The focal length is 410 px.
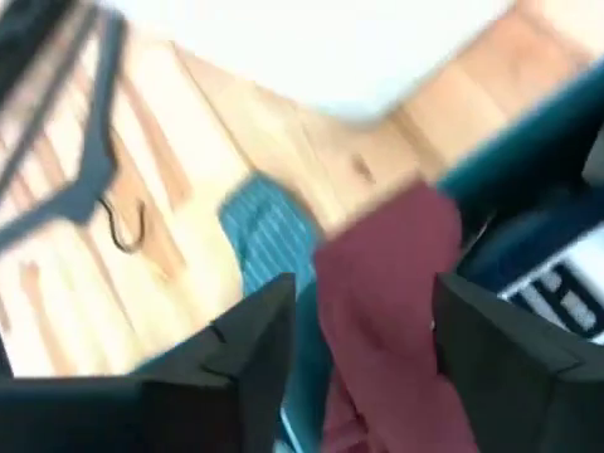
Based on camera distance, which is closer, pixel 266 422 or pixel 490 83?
pixel 266 422

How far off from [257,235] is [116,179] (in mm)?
186

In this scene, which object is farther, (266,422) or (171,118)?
(171,118)

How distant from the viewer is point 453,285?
0.094 meters

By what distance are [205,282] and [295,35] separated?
9.44 inches

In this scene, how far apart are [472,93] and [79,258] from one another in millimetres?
404

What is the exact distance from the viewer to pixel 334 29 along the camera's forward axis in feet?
0.590

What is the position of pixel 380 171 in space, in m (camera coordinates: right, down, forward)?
(0.056, -0.039, 0.286)

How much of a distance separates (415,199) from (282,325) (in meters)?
0.089

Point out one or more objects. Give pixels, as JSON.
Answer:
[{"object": "maroon cloth", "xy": [381, 283]}, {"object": "teal bin", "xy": [588, 126]}]

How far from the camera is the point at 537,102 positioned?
238mm

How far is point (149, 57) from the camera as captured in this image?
1.355 feet

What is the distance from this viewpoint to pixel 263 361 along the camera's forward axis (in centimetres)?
7.2

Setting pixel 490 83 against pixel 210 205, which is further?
pixel 210 205

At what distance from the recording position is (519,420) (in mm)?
66

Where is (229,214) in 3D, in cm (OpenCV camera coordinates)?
(-6.0, -1.0, 34.7)

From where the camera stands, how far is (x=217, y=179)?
0.360 m

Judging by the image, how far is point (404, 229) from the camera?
15.5 centimetres
